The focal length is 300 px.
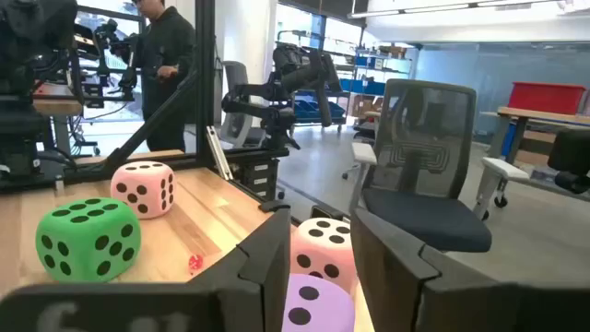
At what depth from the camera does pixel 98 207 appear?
0.358m

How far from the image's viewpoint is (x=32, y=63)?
0.471m

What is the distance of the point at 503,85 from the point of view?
4.243 metres

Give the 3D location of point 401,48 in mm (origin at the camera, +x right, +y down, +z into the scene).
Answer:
(1751, -2016, 4971)

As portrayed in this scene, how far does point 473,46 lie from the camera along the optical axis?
450.7cm

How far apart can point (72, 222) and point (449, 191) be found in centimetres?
130.4

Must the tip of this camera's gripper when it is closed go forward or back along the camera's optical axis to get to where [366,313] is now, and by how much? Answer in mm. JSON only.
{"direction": "forward", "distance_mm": 237}

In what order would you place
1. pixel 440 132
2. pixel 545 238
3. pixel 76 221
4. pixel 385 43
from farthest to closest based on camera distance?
1. pixel 385 43
2. pixel 545 238
3. pixel 440 132
4. pixel 76 221

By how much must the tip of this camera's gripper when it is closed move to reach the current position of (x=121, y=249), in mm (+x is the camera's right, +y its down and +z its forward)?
(-222, 78, 247)

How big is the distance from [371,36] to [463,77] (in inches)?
62.78

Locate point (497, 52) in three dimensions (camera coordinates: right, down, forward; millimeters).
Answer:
(2908, -1693, 4282)

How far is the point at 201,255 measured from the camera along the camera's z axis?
1.371 feet

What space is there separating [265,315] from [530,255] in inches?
106.68

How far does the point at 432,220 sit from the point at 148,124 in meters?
0.949

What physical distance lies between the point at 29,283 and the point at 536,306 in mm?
463

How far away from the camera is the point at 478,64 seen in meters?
4.474

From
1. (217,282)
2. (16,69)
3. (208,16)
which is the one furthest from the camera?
(208,16)

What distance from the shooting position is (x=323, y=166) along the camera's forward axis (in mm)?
3578

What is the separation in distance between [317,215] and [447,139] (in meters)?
0.979

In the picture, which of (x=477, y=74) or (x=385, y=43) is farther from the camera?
(x=385, y=43)

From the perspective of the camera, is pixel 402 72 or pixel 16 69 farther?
pixel 402 72

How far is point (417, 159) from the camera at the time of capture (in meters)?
1.270

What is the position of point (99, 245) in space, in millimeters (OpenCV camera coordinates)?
(-220, 85, 328)

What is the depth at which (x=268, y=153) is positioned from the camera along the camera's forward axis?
894 millimetres

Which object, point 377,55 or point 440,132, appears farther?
point 377,55

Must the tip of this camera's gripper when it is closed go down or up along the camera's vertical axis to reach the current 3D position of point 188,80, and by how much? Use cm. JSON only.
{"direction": "up", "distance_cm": 22.4}

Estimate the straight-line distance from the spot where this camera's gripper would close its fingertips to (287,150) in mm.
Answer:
845
